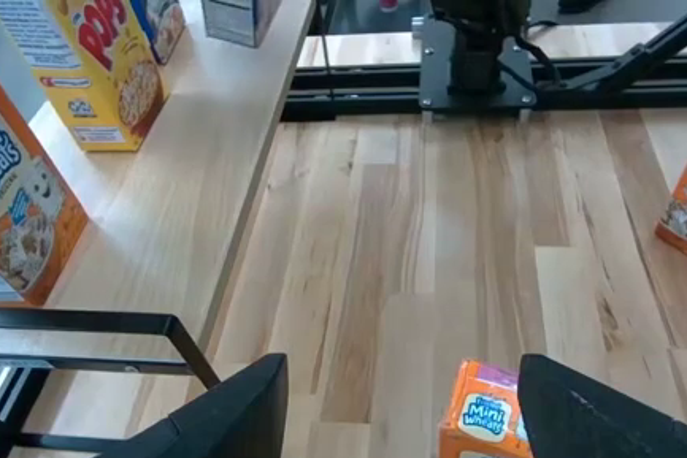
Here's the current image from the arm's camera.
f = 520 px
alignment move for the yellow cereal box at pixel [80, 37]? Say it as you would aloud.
left seven inches, up four inches

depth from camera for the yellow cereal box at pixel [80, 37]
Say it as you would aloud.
twelve inches

